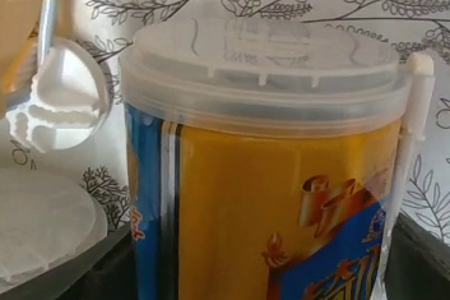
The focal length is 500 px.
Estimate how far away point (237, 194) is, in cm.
9.2
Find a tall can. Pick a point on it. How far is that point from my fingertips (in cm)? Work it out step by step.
Where the fingertips would meet: at (271, 222), depth ≈ 14.9 cm
Tall can: at (264, 125), depth ≈ 8.9 cm
Forward = object depth − fingertip depth = 8.9 − 14.9 = -6.0 cm
Right of the fingertips ≈ -0.1 cm
Down from the fingertips ≈ -2.5 cm
Straight-line distance = √(forward² + right² + down²) = √((-6.0)² + (-0.1)² + (-2.5)²) = 6.5 cm
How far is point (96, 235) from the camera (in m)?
0.152
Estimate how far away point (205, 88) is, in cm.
9.3
